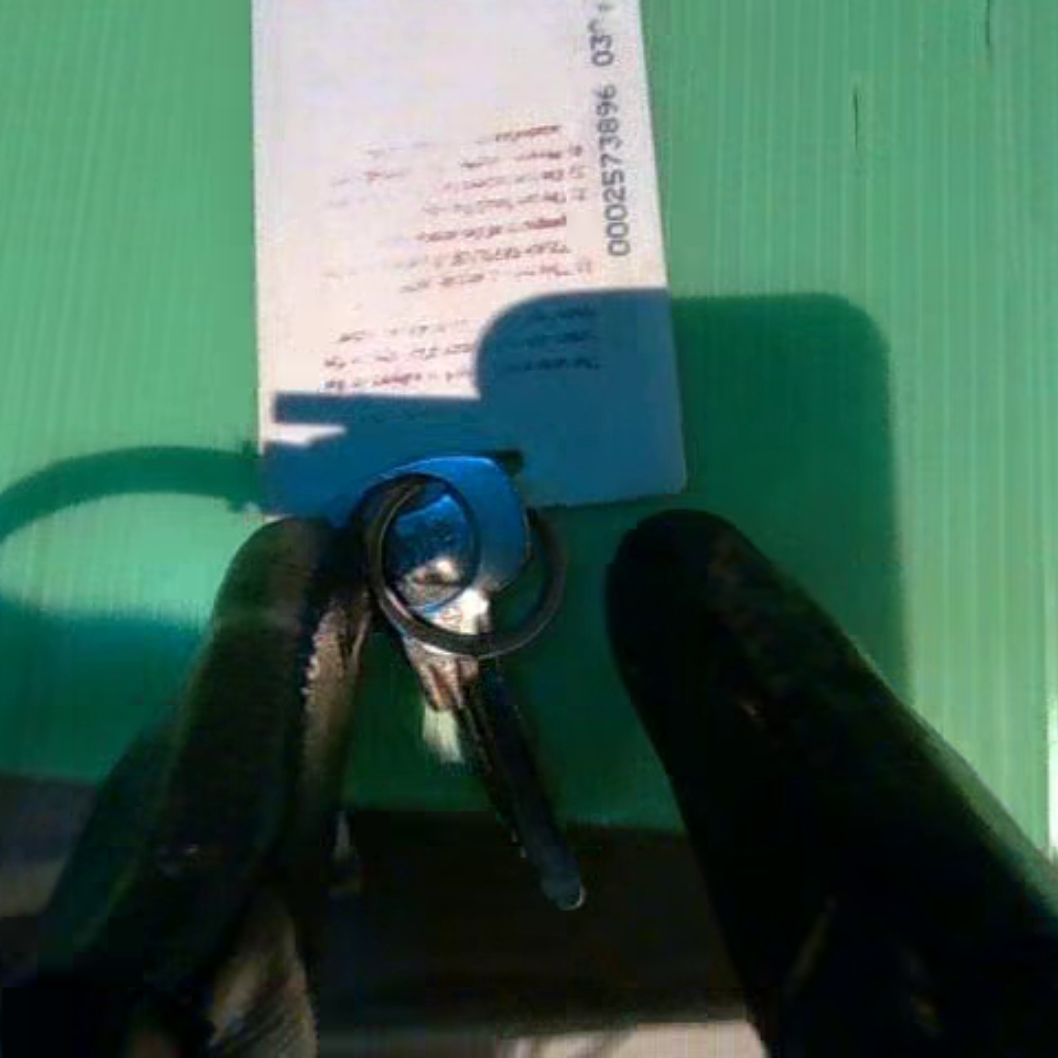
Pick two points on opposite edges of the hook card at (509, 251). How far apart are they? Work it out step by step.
Physical span ≈ 5.2 cm
Edges: (257, 256), (663, 248)
Span in pixels = √((663 − 257)² + (256 − 248)²) = 406 px
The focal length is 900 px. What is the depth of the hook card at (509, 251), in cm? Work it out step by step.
Depth = focal length × physical span ÷ span in pixels = 900 × 5.2 ÷ 406 = 11.5 cm
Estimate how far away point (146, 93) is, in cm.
12.4
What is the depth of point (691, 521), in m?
0.102
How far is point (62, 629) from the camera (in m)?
0.116
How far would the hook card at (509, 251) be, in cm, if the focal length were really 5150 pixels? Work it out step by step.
Depth = focal length × physical span ÷ span in pixels = 5150 × 5.2 ÷ 406 = 66.0 cm
